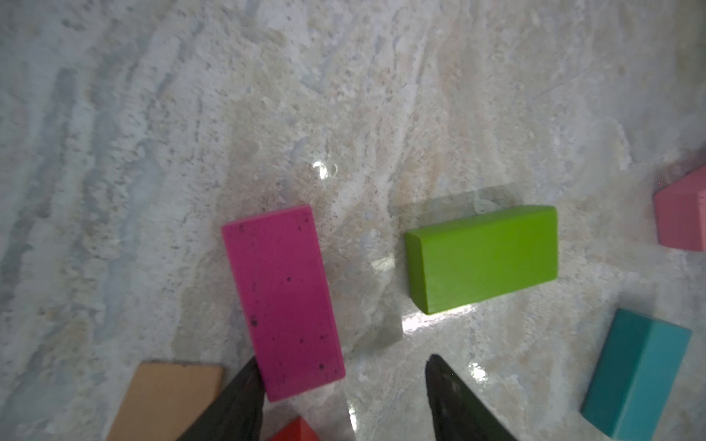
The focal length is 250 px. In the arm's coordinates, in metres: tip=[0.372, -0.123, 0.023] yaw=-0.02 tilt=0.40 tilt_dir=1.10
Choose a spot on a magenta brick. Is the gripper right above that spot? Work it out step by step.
Magenta brick: at (283, 302)
Where the gripper would land: (344, 350)
Error right in the image ≈ -0.023 m
Error up in the image ≈ 0.029 m
Image right, in the arm's axes = (cos(yaw), sin(yaw)) = (cos(-0.02), sin(-0.02)) = (1.000, -0.020)
Image up, in the arm's axes = (-sin(yaw), cos(yaw)) = (0.020, 1.000)
Move = error right × image right + error up × image up = -0.023 × (1.000, -0.020) + 0.029 × (0.020, 1.000) = (-0.022, 0.029) m
Goal = tip + move = (0.372, -0.123) + (-0.022, 0.029) = (0.350, -0.094) m
Distance to move = √((-0.022)² + 0.029²) = 0.036 m
Lined up (within 0.02 m)? 0.036 ≥ 0.02, so no
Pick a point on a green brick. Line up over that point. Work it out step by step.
Green brick: at (481, 255)
Where the gripper would land: (344, 350)
Error right in the image ≈ 0.050 m
Error up in the image ≈ 0.040 m
Image right, in the arm's axes = (cos(yaw), sin(yaw)) = (cos(-0.02), sin(-0.02)) = (1.000, -0.020)
Image up, in the arm's axes = (-sin(yaw), cos(yaw)) = (0.020, 1.000)
Move = error right × image right + error up × image up = 0.050 × (1.000, -0.020) + 0.040 × (0.020, 1.000) = (0.051, 0.039) m
Goal = tip + move = (0.372, -0.123) + (0.051, 0.039) = (0.423, -0.084) m
Distance to move = √(0.051² + 0.039²) = 0.064 m
Lined up already (within 0.02 m)? 0.064 ≥ 0.02, so no
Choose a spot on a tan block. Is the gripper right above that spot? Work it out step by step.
Tan block: at (164, 396)
Where the gripper would land: (344, 350)
Error right in the image ≈ -0.065 m
Error up in the image ≈ -0.004 m
Image right, in the arm's axes = (cos(yaw), sin(yaw)) = (cos(-0.02), sin(-0.02)) = (1.000, -0.020)
Image up, in the arm's axes = (-sin(yaw), cos(yaw)) = (0.020, 1.000)
Move = error right × image right + error up × image up = -0.065 × (1.000, -0.020) + (-0.004) × (0.020, 1.000) = (-0.065, -0.003) m
Goal = tip + move = (0.372, -0.123) + (-0.065, -0.003) = (0.307, -0.126) m
Distance to move = √((-0.065)² + (-0.003)²) = 0.065 m
Lined up (within 0.02 m)? 0.065 ≥ 0.02, so no
